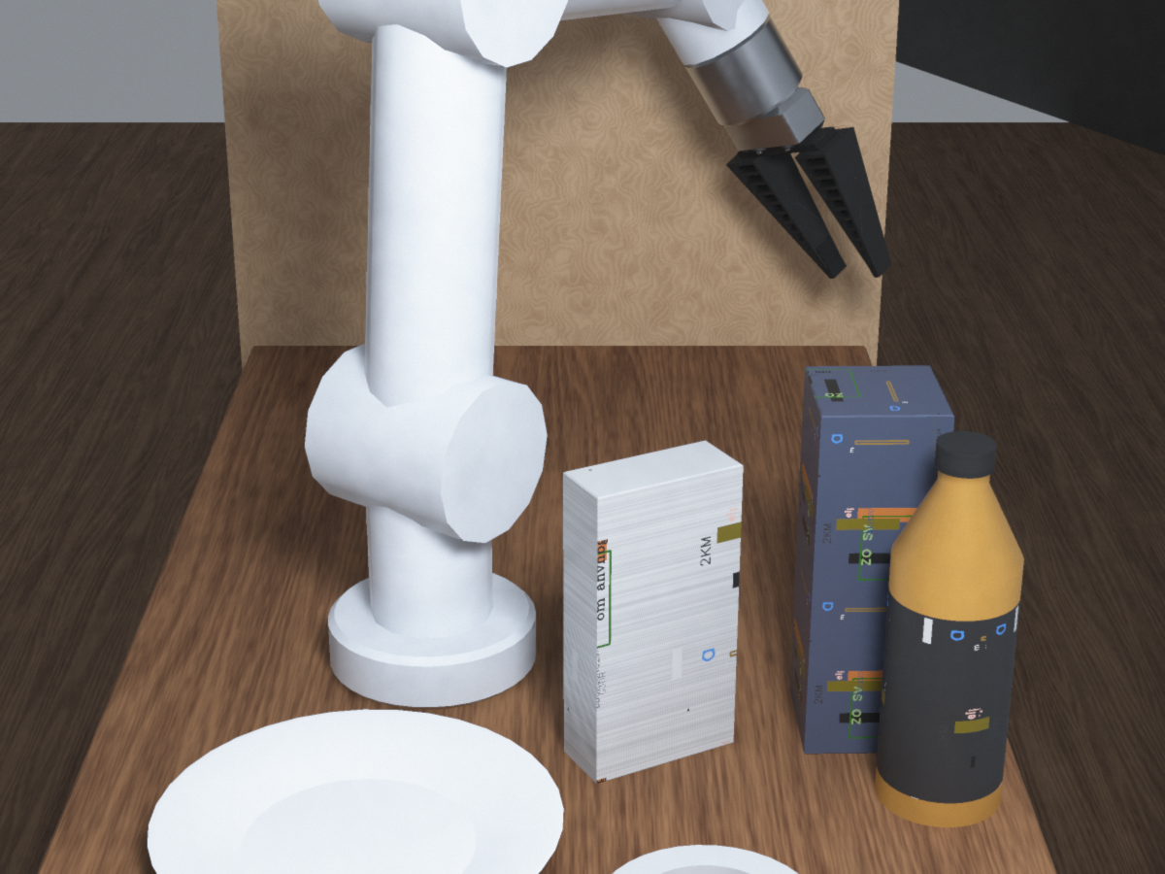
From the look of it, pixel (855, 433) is 1069 millimetres from the camera.
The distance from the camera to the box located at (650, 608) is 1092 millimetres.
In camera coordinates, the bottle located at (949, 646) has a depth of 1038 millimetres.
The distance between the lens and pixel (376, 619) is 1213 millimetres.
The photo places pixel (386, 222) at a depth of 1117 millimetres.
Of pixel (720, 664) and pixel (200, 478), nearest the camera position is pixel (720, 664).
